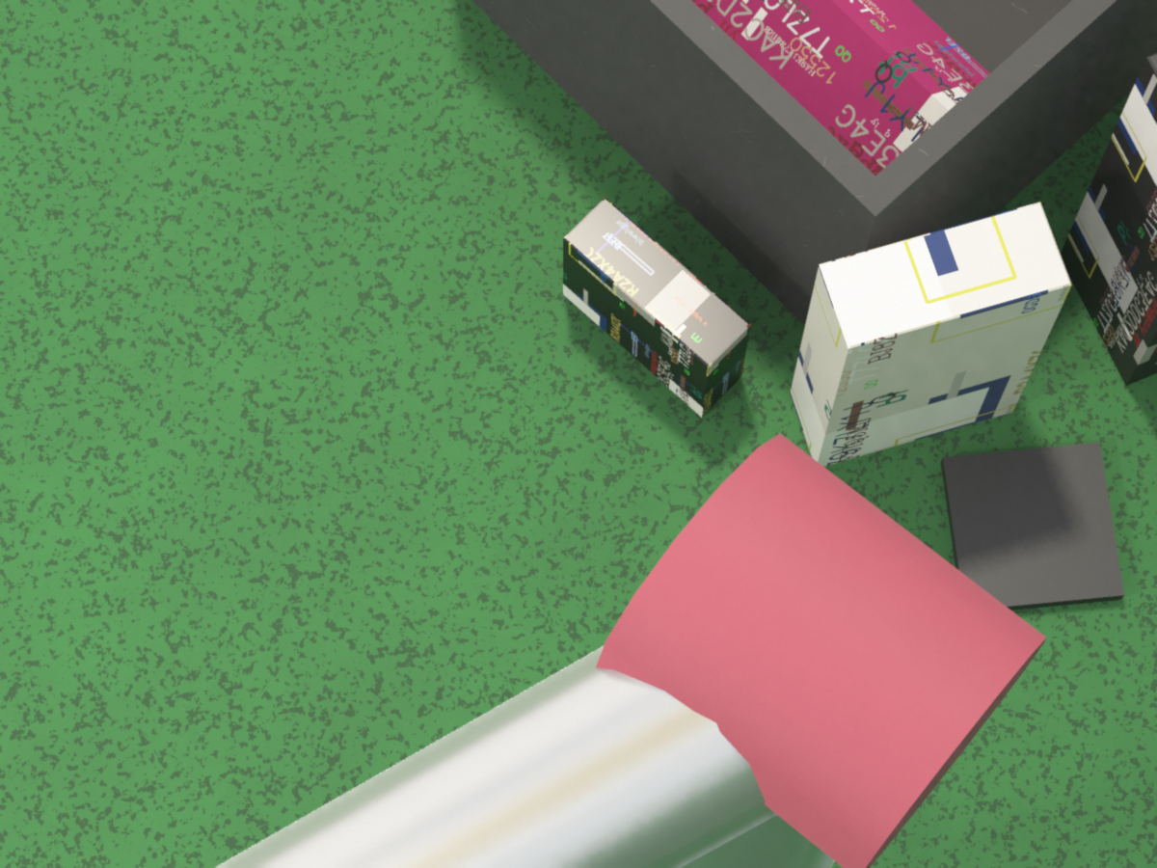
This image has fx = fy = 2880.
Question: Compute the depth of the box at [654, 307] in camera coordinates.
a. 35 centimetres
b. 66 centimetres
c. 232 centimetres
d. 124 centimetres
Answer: d

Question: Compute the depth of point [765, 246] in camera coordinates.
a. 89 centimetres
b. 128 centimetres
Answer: b

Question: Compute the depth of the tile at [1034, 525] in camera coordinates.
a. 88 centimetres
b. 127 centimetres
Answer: b

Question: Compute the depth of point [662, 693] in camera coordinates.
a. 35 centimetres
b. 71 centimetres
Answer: b

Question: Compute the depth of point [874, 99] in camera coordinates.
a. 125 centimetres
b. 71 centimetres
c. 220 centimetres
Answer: a

